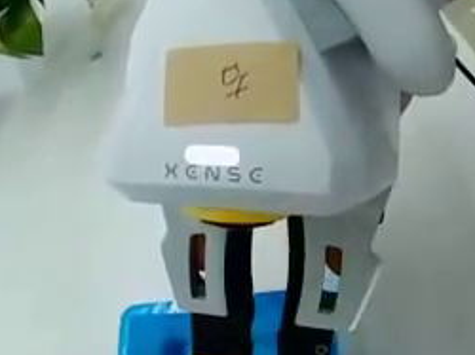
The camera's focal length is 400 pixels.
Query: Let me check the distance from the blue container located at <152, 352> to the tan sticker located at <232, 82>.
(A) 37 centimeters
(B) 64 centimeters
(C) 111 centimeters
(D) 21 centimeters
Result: D
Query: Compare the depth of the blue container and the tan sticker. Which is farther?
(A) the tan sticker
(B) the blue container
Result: B
